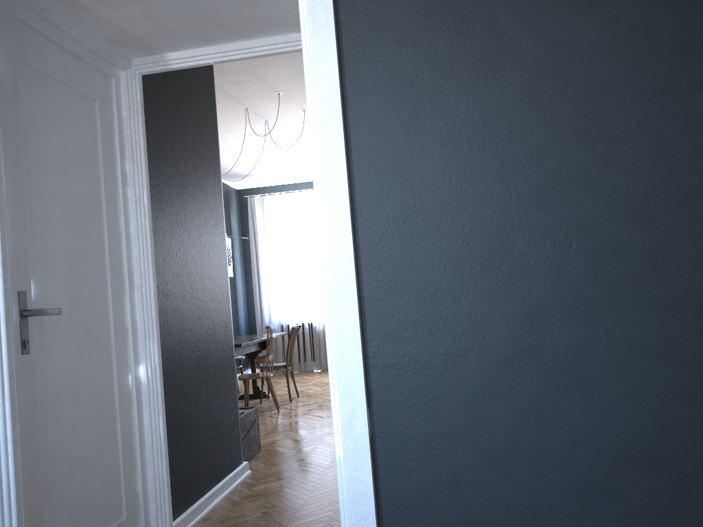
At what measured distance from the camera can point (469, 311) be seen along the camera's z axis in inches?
63.1

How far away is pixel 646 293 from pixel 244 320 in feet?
27.5

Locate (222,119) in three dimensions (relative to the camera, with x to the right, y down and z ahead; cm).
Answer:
(-132, -158, 624)

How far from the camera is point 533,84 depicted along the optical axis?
1.59m

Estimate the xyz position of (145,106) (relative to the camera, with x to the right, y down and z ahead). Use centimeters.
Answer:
(-101, -82, 298)

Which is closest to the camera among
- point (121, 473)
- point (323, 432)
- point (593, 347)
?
point (593, 347)

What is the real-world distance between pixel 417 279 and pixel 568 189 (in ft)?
1.48

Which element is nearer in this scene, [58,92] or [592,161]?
[592,161]

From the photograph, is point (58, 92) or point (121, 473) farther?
point (121, 473)

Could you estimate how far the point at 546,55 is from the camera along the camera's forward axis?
159 centimetres

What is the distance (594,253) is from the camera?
1.56 metres

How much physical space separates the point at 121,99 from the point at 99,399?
52.7 inches

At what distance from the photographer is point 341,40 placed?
168 centimetres

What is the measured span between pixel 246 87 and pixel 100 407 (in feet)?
12.1

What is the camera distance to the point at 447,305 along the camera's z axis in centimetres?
161

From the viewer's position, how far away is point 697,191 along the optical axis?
1524 millimetres

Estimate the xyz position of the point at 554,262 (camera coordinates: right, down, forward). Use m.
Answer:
(0.52, -0.03, 1.57)

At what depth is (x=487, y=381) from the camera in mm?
1590

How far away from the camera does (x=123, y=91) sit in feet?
9.07

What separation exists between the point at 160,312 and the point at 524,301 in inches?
76.3

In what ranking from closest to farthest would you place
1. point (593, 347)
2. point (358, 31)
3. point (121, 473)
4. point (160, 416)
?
point (593, 347)
point (358, 31)
point (121, 473)
point (160, 416)

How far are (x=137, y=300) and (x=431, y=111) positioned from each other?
1.70m

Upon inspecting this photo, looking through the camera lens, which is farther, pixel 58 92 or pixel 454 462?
pixel 58 92
